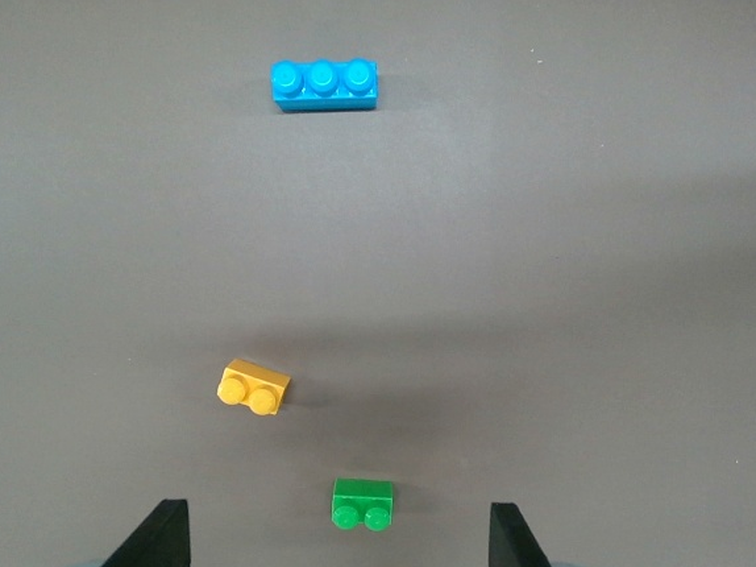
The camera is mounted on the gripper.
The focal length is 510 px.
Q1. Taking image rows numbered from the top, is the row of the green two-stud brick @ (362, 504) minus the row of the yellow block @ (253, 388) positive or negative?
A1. positive

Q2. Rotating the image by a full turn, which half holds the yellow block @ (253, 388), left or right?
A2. left

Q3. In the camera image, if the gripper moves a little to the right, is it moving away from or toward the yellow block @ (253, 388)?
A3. away from

